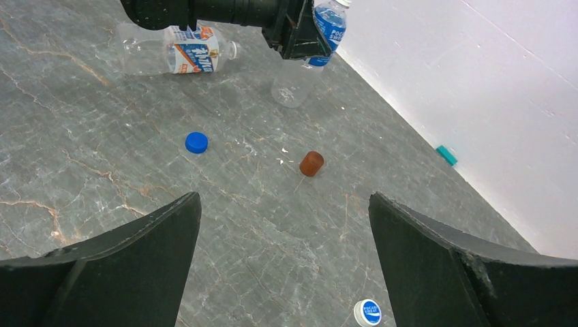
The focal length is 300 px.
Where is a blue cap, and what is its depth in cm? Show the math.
Position in the image: (196, 142)
Opposite edges: (185, 142), (208, 142)
Size in the image = 208 − 185 = 23 px
Physical size ≈ 3.1 cm
Distance from the camera = focal length × physical size ÷ size in the image = 300 × 3.1 ÷ 23 = 40.4 cm
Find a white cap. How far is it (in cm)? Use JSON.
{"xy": [368, 313], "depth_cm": 34.8}
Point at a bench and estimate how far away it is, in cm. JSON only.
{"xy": [102, 177], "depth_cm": 34.0}
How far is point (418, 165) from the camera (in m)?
0.593
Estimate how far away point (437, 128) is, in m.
0.665
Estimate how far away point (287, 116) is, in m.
0.528
